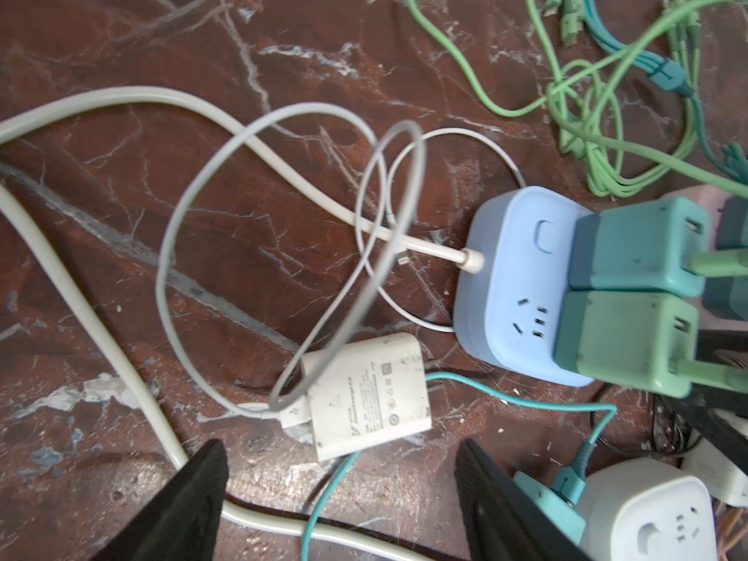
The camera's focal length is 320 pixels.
Query: If the photo were rotated 180 degrees, which side of the white plug near <368, 396> would the light blue socket near <512, 291> be on, right or left?
Result: left
Query: Suppose two grippers wait at opposite side edges of the image. Which one, right or left, has the shorter reach to the light blue socket near <512, 291>?
Result: right
